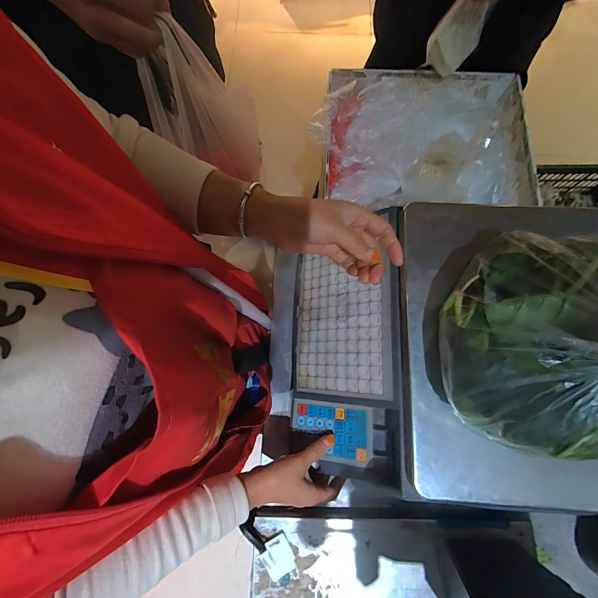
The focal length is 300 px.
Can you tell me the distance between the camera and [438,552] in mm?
411

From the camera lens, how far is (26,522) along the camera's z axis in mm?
120

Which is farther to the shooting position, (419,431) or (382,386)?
(382,386)

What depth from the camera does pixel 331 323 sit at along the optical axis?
1.411 ft

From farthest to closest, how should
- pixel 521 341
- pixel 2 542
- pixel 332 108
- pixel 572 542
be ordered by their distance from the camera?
pixel 332 108, pixel 572 542, pixel 521 341, pixel 2 542

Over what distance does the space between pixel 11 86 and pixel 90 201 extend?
0.180 ft

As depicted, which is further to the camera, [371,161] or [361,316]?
[371,161]

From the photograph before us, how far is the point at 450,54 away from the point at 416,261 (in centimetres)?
51.7

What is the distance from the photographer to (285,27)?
76.41 inches

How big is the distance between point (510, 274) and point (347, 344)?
0.20 metres

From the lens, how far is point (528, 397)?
22.9cm

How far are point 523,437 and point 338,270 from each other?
284mm

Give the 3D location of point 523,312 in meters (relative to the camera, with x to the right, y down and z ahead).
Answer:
(0.195, 0.012, 0.256)

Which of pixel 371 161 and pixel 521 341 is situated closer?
pixel 521 341

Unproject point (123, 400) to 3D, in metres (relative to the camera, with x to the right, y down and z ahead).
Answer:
(-0.108, 0.063, 0.182)

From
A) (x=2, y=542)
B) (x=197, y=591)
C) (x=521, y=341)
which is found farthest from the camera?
(x=197, y=591)

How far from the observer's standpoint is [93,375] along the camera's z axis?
0.16 metres

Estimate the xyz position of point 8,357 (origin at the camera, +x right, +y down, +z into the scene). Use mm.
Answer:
(-131, 26, 133)

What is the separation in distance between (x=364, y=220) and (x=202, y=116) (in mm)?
322

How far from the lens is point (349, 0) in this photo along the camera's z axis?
195.0cm

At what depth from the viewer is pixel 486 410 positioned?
0.809 ft

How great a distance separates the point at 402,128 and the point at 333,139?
0.466 ft

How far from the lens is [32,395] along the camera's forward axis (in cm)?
13.6
